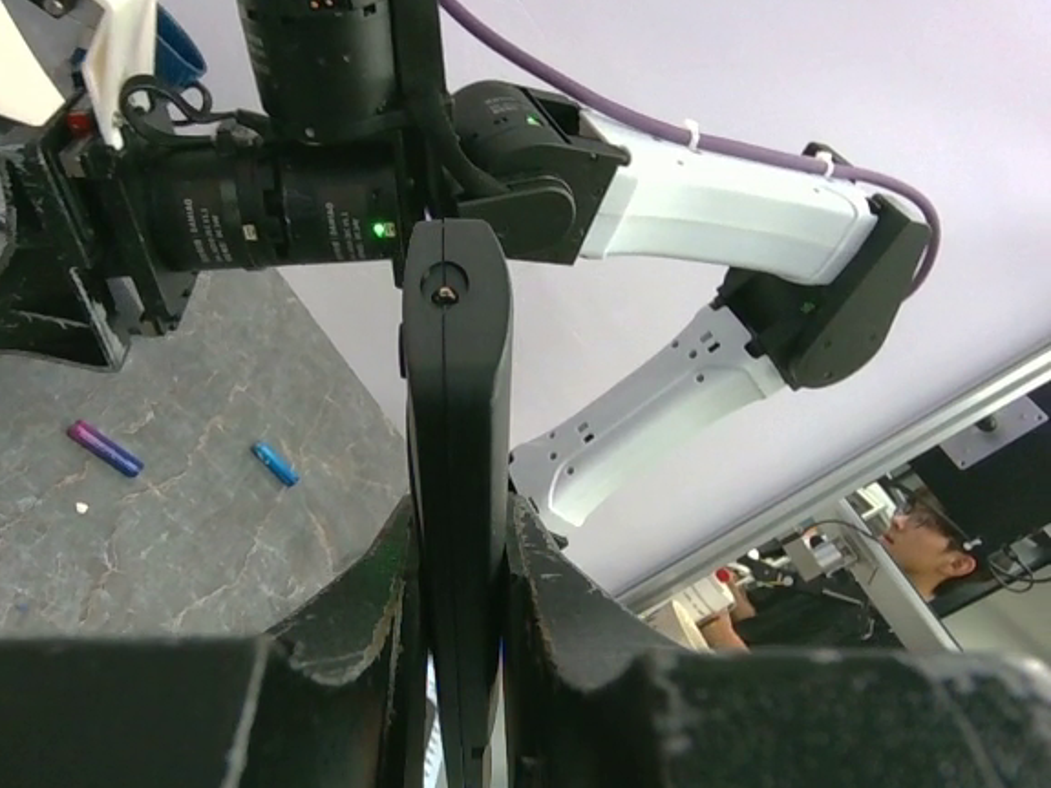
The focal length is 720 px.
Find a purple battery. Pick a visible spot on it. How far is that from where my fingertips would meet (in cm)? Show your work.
Where the fingertips would meet: pixel (466, 508), depth ≈ 14.9 cm
Purple battery: pixel (83, 432), depth ≈ 38.9 cm
Ahead = object depth - fingertip depth = 38.9 - 14.9 = 24.0 cm
Right of the fingertips ≈ -21.3 cm
Down from the fingertips ≈ -1.0 cm
Total distance = sqrt(ahead^2 + right^2 + down^2) = sqrt(24.0^2 + (-21.3)^2 + (-1.0)^2) = 32.1 cm
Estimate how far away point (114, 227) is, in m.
0.283
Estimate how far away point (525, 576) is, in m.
0.096
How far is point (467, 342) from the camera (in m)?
0.082
